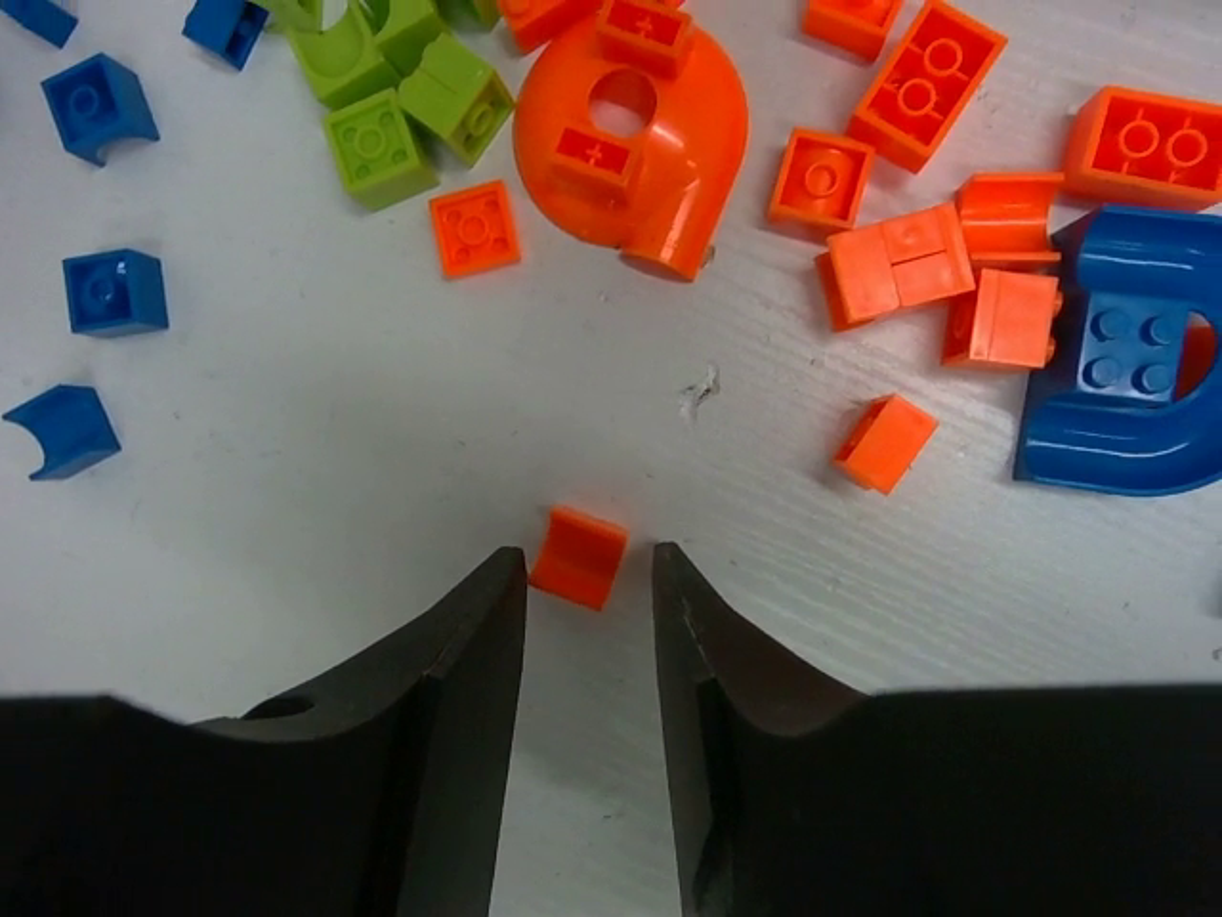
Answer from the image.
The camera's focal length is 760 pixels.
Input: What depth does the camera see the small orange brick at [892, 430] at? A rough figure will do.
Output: roughly 13 centimeters
